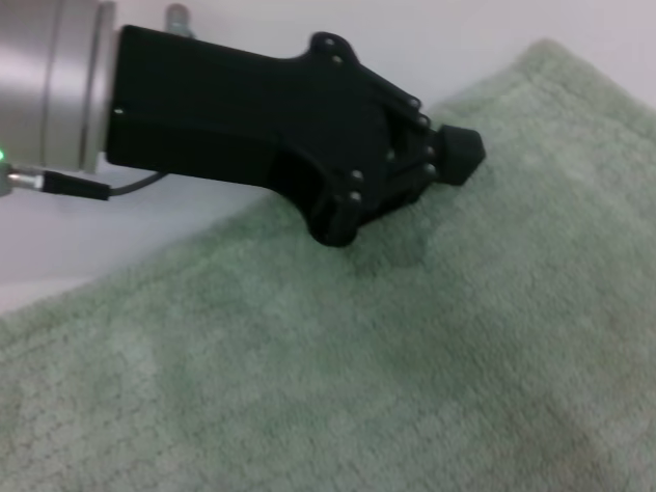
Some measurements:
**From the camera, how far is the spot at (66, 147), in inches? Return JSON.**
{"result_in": 7.6}

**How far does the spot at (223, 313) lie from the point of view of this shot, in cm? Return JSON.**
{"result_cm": 24.2}

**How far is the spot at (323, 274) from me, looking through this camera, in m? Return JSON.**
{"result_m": 0.249}

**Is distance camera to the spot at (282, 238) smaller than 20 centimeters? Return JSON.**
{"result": false}

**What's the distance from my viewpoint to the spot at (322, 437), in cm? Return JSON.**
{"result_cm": 21.6}

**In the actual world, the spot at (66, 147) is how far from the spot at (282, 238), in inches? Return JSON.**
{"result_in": 3.6}

